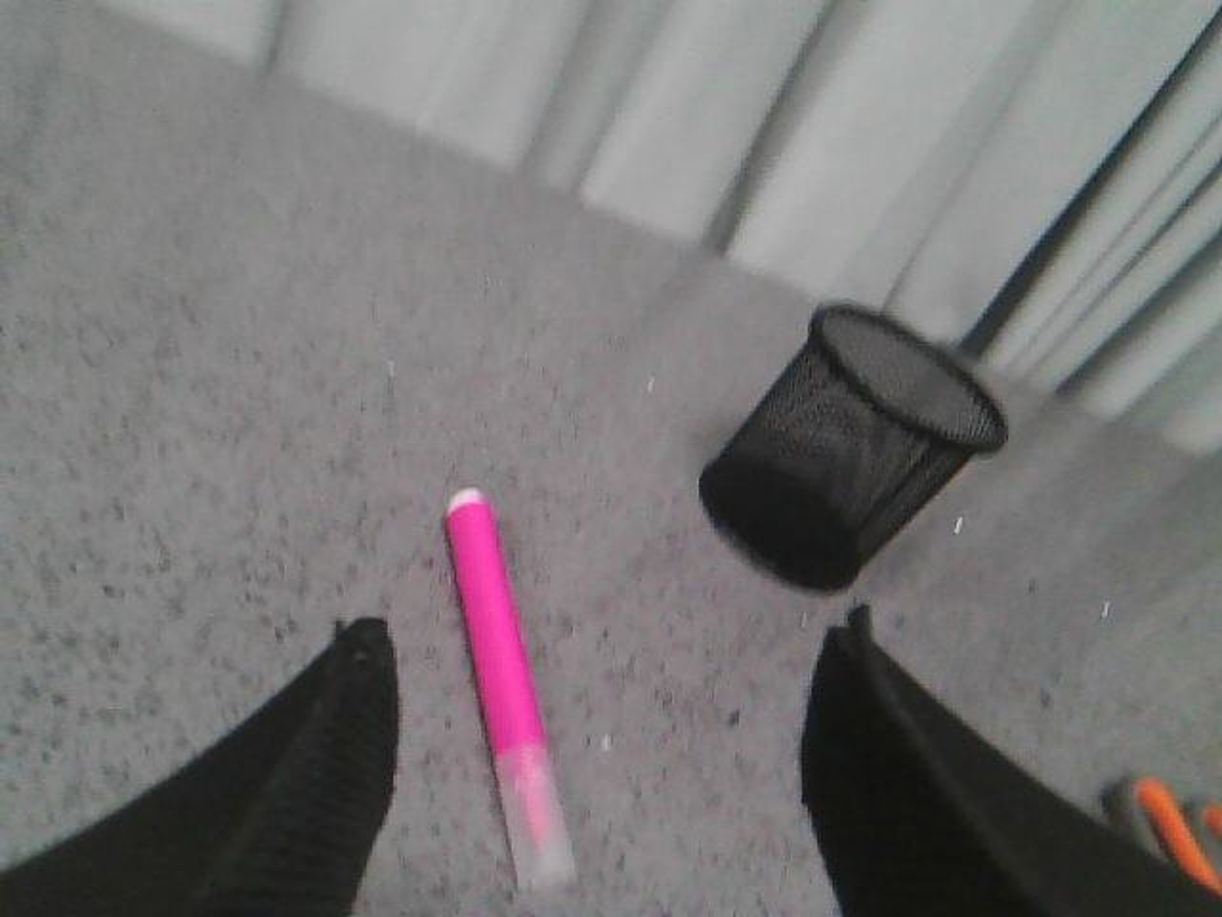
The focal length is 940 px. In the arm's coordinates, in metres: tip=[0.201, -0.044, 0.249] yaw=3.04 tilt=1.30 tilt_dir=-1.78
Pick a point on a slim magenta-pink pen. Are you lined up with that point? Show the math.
Slim magenta-pink pen: pixel (501, 709)
Spot straight below the gripper: below the image
Offset right in the image ≈ 0.027 m
Offset up in the image ≈ 0.095 m
Image right, in the arm's axes = (cos(yaw), sin(yaw)) = (cos(3.04), sin(3.04)) = (-0.995, 0.101)
Image up, in the arm's axes = (-sin(yaw), cos(yaw)) = (-0.101, -0.995)
Move = offset right × image right + offset up × image up = 0.027 × (-0.995, 0.101) + 0.095 × (-0.101, -0.995) = (-0.036, -0.092) m
New position = tip + move = (0.201, -0.044) + (-0.036, -0.092) = (0.165, -0.136) m
Length of the move = √((-0.036)² + (-0.092)²) = 0.099 m
Lined up (within 0.02 m)? 0.099 ≥ 0.02, so no
